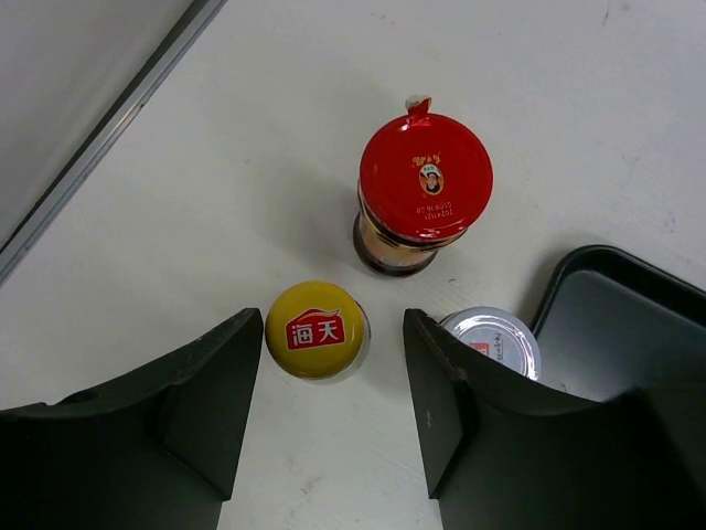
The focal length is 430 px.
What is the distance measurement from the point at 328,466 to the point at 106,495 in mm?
277

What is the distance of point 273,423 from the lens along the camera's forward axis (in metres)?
0.317

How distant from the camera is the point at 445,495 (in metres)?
0.092

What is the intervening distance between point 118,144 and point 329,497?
0.325 metres

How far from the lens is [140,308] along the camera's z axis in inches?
13.04

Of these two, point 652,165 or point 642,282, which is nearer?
point 642,282

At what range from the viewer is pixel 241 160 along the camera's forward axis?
1.158ft

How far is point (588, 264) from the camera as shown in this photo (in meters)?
0.333

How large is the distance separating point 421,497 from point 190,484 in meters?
0.270

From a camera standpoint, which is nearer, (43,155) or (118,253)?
(118,253)

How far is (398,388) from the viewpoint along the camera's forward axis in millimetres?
324

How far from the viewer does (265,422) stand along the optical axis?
0.317 m

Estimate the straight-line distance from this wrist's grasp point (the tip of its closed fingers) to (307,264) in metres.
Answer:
0.192

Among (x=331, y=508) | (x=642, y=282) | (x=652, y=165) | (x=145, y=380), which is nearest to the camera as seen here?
(x=145, y=380)

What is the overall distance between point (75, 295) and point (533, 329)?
34.7cm

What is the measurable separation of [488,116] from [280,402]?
288 mm

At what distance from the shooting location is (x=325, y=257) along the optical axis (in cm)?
34.0

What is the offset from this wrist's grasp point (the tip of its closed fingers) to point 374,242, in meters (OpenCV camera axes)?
(0.023, -0.034, 0.116)

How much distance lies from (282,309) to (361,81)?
0.285 meters

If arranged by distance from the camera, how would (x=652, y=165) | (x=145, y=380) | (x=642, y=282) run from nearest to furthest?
(x=145, y=380) → (x=642, y=282) → (x=652, y=165)

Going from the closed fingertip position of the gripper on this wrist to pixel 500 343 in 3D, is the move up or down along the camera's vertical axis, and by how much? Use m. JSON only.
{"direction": "down", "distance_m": 0.023}

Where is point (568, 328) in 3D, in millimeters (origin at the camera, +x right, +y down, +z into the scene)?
(174, 45, 333)

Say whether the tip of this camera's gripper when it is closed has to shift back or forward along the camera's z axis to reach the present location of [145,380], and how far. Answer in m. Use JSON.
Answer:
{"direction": "back", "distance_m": 0.065}

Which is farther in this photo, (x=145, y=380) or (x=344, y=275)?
(x=344, y=275)

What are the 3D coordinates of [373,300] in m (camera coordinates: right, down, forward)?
(0.022, 0.023, 0.335)

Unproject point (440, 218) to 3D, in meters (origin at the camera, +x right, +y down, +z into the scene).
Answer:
(0.046, -0.025, 0.205)

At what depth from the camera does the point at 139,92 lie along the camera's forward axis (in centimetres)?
36.7
